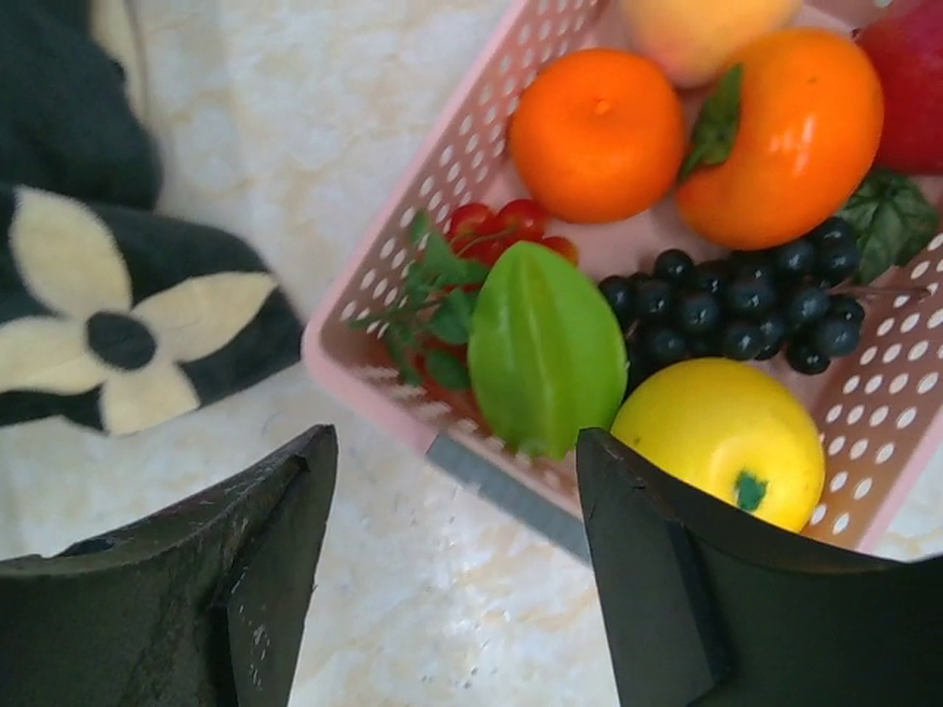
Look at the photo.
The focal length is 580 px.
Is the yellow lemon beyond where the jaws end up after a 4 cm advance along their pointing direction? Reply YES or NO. NO
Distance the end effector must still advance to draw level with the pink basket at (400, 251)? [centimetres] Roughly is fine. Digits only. 11
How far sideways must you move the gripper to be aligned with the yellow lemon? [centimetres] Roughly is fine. right: 9
